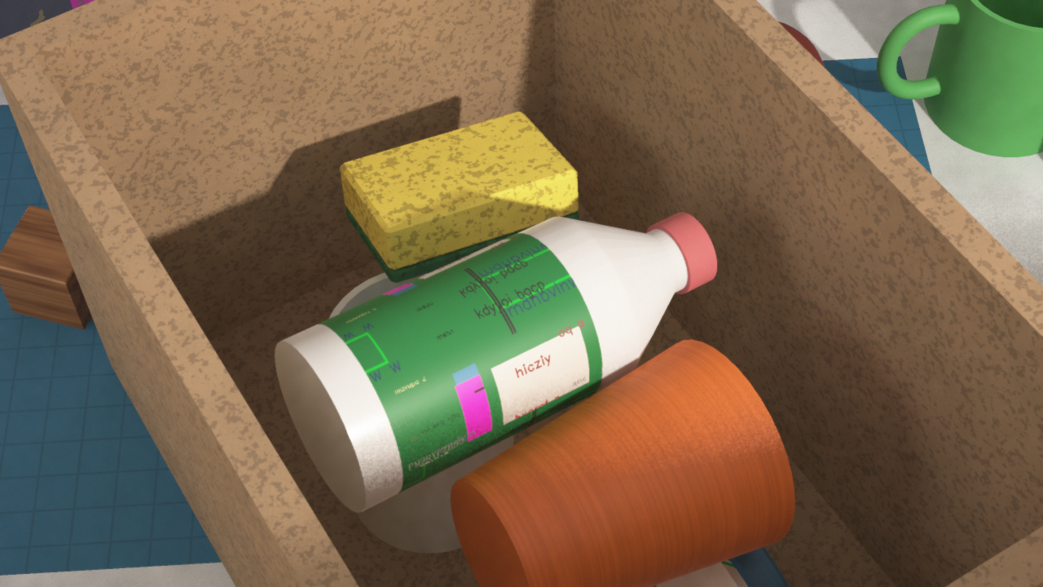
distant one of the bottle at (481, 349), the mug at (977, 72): the mug
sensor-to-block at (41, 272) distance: 31 inches
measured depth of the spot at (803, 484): 30 inches
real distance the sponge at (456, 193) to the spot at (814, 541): 9 inches
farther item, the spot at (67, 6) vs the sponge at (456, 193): the spot at (67, 6)
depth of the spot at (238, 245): 30 inches
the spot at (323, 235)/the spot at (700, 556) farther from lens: the spot at (323, 235)
